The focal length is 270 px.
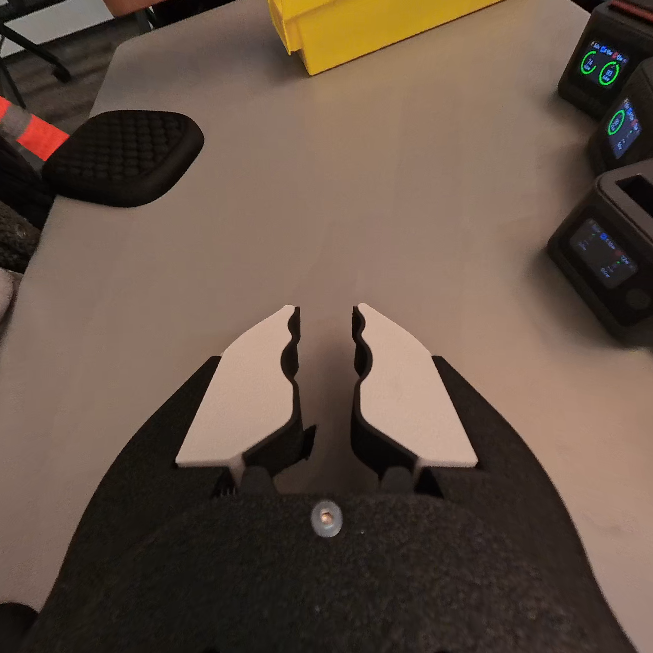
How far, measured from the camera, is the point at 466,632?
0.124 ft

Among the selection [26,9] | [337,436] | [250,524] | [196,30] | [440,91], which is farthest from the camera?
[26,9]

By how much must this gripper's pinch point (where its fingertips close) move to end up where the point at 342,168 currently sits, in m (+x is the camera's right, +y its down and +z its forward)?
(0.014, -0.130, 0.095)

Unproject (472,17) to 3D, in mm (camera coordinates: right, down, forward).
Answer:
(161, -339, 300)

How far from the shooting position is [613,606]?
0.105m

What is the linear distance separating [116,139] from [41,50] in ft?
10.905

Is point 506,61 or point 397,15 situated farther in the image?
point 397,15

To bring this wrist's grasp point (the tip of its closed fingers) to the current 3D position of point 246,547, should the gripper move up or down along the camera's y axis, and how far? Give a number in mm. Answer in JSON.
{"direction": "down", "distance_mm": 46}

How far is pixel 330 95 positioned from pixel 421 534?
0.371 meters

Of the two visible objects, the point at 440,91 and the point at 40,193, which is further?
the point at 40,193

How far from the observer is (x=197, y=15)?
0.461m

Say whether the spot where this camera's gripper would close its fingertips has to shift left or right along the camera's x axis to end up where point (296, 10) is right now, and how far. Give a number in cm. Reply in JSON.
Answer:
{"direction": "left", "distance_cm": 2.8}

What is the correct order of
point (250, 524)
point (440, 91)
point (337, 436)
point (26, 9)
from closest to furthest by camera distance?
1. point (250, 524)
2. point (337, 436)
3. point (440, 91)
4. point (26, 9)

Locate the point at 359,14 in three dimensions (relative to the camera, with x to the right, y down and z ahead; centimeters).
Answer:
(3.3, -31.4, 27.5)

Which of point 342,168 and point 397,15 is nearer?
point 342,168

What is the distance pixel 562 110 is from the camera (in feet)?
0.718

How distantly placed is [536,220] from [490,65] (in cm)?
19.3

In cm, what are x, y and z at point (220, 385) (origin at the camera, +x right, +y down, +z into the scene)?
(-3.2, 1.8, 8.3)

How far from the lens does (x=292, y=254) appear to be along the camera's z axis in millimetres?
210

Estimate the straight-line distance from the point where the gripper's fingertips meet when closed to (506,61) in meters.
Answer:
0.315

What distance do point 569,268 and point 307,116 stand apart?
0.271 m

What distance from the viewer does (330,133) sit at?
0.861 feet

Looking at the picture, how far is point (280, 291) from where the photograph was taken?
7.77 inches

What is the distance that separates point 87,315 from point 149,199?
0.125 m

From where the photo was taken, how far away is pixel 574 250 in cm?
14.8

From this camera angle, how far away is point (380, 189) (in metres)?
0.221

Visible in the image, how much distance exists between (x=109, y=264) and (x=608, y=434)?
0.360 meters
